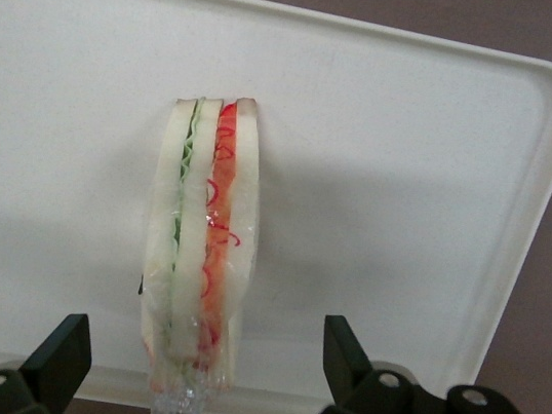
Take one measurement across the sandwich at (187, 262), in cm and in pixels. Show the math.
Physical size ≈ 4.8 cm
Endpoints: (145, 257), (252, 270)
Apparent size = sqrt((252 - 145)^2 + (270 - 257)^2) = 108 px
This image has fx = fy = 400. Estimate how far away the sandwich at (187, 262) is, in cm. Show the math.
Distance = focal length * physical size / apparent size = 400 * 4.8 / 108 = 17.8 cm
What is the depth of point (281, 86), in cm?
22.8
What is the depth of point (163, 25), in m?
0.218
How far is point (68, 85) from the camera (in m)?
0.226
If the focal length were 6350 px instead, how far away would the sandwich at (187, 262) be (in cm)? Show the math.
Distance = focal length * physical size / apparent size = 6350 * 4.8 / 108 = 282.2 cm
